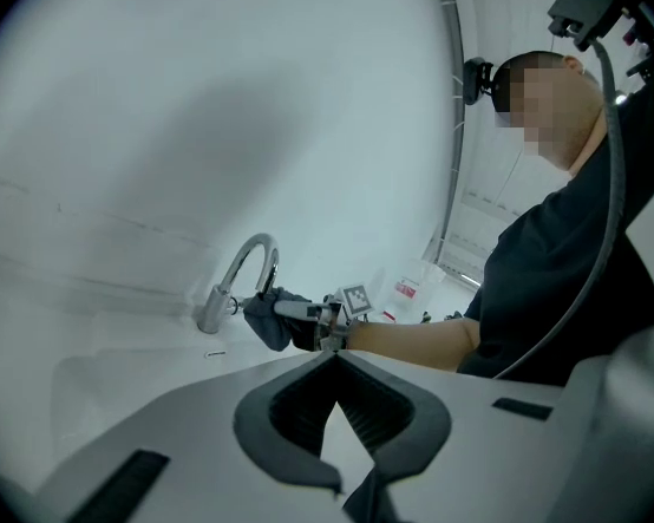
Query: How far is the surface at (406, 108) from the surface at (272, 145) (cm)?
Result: 73cm
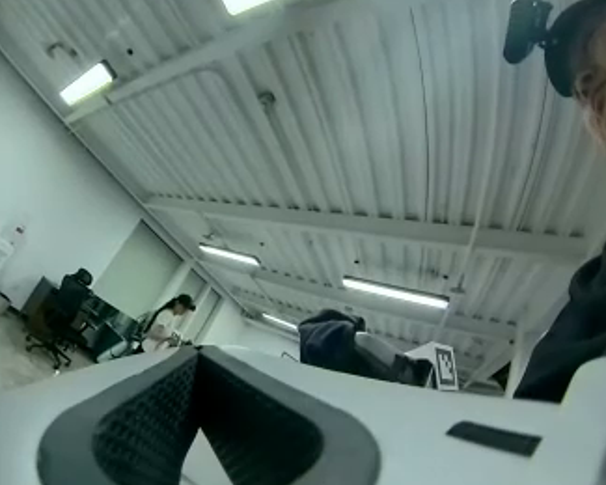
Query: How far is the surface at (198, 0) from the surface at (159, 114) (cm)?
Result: 147cm
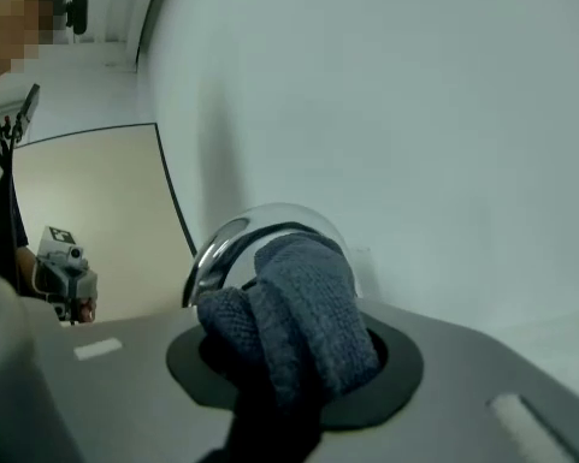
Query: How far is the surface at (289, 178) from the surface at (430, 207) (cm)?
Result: 20cm
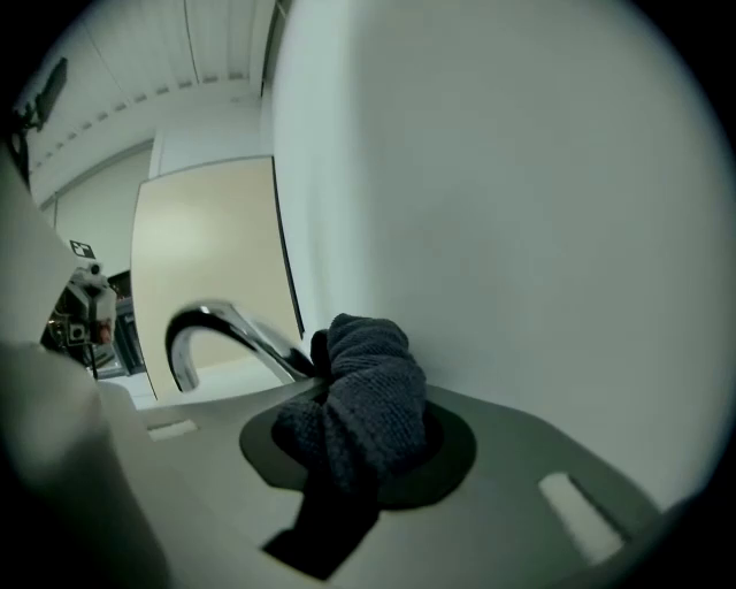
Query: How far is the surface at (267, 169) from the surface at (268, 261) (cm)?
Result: 58cm
